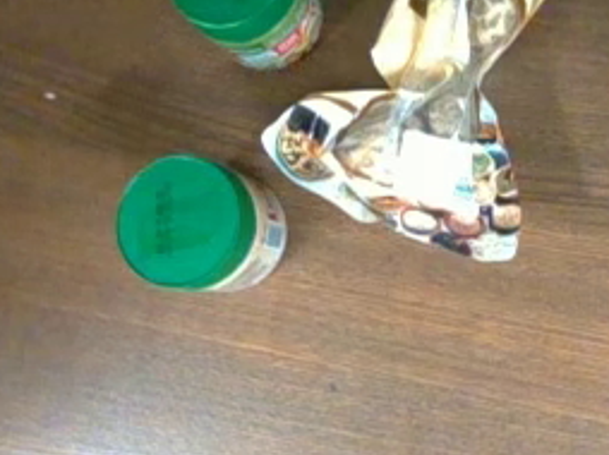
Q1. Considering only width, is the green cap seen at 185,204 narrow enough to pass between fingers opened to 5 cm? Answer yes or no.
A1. no

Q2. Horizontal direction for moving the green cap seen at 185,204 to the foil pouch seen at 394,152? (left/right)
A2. right

